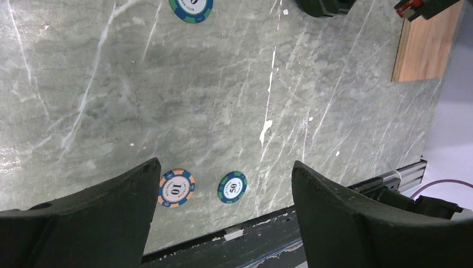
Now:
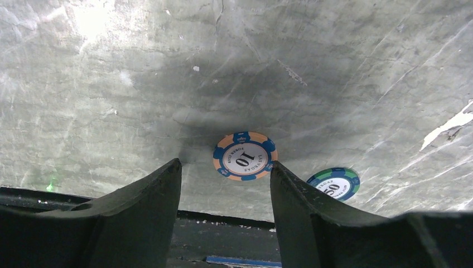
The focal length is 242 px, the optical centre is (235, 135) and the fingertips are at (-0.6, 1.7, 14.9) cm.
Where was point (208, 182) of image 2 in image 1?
[158, 218]
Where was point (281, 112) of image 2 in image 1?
[185, 152]
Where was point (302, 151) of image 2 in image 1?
[205, 170]
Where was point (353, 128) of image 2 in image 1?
[224, 147]
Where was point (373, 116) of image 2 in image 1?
[230, 137]
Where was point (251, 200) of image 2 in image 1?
[190, 220]
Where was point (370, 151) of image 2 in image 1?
[239, 156]
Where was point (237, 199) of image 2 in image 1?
[181, 223]
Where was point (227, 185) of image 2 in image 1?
[171, 214]
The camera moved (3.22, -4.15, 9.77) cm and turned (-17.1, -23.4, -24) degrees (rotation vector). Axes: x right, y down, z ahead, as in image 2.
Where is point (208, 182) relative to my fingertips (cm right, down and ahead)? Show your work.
Same point in image 1: (158, 218)
Lens distortion: small
With the camera's turn undone = (158, 218) rotated by (17.1, 23.4, 24) degrees = (248, 127)
Parallax in y = 127 - 182 = -55 px
Pixels from centre = 127 - 135 = -8 px
Depth = (focal length * move down - pixels from centre * move ahead) / parallax = (242 * (-4.15) - (-8) * 9.77) / (-55) = (-1004.3 - (-78.16)) / (-55) = -926.14 / (-55) = 16.8 cm
Right of the camera = (x - centre x) * depth / focal length = (208 - 235) * 16.8 / 242 = -1.9 cm
Down from the camera = (y - centre y) * depth / focal length = (182 - 135) * 16.8 / 242 = 3.3 cm
From the fingertips = (right, down, depth) - fingertips = (-1.9, 3.3, 16.8) - (-0.6, 1.7, 14.9) = (-1.3, 1.6, 1.9) cm
Between the fingers? no
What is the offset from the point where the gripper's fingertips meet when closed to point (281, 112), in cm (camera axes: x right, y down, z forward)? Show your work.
Same point in image 1: (185, 152)
Lens distortion: small
With the camera's turn undone = (185, 152) rotated by (17.1, 23.4, 24) degrees = (296, 78)
Parallax in y = 78 - 112 = -34 px
Pixels from centre = 78 - 135 = -57 px
Depth = (focal length * move down - pixels from centre * move ahead) / parallax = (242 * (-4.15) - (-57) * 9.77) / (-34) = (-1004.3 - (-556.89)) / (-34) = -447.41 / (-34) = 13.2 cm
Right of the camera = (x - centre x) * depth / focal length = (281 - 235) * 13.2 / 242 = 2.5 cm
Down from the camera = (y - centre y) * depth / focal length = (112 - 135) * 13.2 / 242 = -1.3 cm
From the fingertips = (right, down, depth) - fingertips = (2.5, -1.3, 13.2) - (-0.6, 1.7, 14.9) = (3.1, -3.0, -1.7) cm
Between the fingers? no
